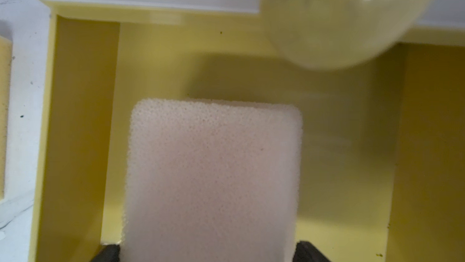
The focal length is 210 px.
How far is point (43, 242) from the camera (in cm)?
9.6
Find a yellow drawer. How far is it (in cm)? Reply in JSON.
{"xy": [406, 158], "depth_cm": 12.7}
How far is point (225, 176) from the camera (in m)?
0.09
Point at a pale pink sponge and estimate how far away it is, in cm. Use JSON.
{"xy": [214, 155], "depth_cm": 8.8}
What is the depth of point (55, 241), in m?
0.10
